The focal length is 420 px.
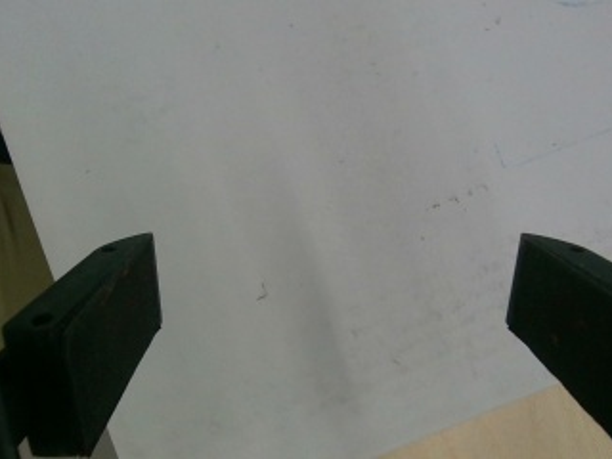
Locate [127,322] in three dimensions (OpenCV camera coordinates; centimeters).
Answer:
(-3.5, 1.8, 7.9)

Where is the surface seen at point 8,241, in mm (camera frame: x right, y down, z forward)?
(-240, 10, 326)

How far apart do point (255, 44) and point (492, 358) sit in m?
0.218

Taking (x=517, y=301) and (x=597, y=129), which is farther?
(x=597, y=129)

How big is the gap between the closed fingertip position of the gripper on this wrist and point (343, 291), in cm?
11.9

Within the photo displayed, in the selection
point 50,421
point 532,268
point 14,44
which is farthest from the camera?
point 14,44

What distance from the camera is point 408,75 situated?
23.4cm

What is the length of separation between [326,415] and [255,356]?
50 millimetres

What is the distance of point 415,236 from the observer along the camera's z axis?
23.2 cm

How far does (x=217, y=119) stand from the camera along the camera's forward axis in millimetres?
225

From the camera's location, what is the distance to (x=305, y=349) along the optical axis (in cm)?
22.5

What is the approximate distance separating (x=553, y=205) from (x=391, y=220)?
0.094 meters

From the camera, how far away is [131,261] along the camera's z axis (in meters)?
0.081

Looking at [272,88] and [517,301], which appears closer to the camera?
[517,301]

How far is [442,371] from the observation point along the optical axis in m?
0.231

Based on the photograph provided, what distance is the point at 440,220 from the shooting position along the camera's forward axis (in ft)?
0.765

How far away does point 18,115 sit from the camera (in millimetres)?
217

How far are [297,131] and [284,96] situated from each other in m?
0.020

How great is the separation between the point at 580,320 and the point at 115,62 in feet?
0.777

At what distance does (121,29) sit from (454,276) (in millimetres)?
227

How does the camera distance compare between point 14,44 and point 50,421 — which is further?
point 14,44

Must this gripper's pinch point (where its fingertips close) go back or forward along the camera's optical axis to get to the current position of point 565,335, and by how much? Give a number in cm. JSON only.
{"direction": "back", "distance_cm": 3.0}

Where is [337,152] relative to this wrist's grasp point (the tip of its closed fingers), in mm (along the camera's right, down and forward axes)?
(12, -49, 117)

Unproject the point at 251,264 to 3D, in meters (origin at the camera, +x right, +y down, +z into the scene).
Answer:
(-0.030, 0.019, 0.224)

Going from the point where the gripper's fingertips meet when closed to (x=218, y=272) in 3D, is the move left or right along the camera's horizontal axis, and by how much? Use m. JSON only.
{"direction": "left", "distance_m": 0.052}

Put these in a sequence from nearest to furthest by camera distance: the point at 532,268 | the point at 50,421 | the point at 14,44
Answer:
the point at 50,421, the point at 532,268, the point at 14,44

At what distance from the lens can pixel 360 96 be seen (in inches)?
9.11
